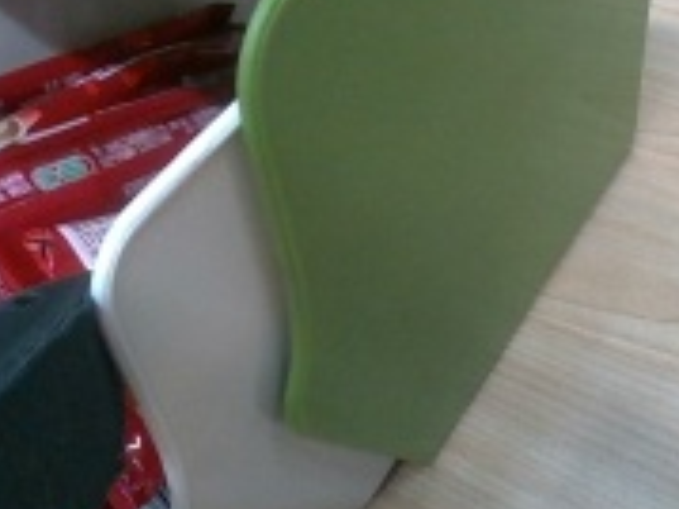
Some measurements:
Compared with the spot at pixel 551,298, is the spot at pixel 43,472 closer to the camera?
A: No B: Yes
B

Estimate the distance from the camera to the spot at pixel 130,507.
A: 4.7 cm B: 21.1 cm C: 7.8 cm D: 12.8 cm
D

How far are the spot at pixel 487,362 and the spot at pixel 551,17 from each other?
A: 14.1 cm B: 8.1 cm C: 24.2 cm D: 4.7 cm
B

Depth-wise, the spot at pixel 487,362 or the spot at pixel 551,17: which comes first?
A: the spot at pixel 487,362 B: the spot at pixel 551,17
B

